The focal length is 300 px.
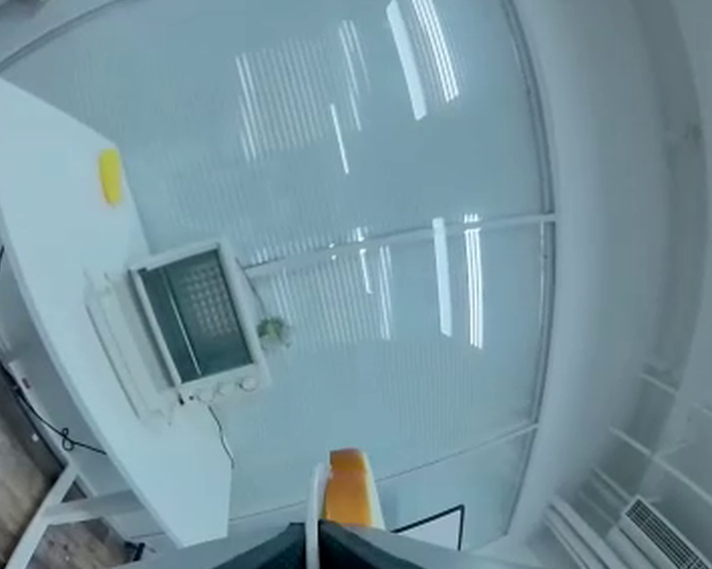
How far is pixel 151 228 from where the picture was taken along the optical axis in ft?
2.421

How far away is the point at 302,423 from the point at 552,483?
157.3 centimetres

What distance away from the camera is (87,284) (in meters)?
0.407

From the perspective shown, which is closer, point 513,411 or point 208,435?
point 208,435

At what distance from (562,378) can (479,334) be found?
0.549m

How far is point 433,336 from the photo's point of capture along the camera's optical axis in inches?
40.71

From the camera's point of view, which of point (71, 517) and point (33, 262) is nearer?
point (33, 262)

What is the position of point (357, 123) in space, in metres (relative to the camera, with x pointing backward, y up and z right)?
(-0.847, 0.446, 0.012)

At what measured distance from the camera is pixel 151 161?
71.1cm

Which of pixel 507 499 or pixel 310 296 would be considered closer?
pixel 310 296

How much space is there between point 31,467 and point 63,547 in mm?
325

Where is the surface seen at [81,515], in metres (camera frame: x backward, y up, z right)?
(-0.477, -0.623, -0.792)

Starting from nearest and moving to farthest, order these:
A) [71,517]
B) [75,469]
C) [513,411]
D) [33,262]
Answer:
1. [33,262]
2. [71,517]
3. [75,469]
4. [513,411]

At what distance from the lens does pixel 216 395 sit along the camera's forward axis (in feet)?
2.066

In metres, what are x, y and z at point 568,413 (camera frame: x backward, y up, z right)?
(-1.295, -0.557, 1.076)

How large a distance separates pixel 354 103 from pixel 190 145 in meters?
0.448

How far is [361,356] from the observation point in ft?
3.183

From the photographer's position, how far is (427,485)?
1149 mm

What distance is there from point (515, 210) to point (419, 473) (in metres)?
1.079

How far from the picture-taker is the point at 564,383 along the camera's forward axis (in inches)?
48.87

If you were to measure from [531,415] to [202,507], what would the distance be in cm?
140.2

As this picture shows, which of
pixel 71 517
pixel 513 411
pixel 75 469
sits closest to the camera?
pixel 71 517

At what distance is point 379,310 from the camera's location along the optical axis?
96.2 cm
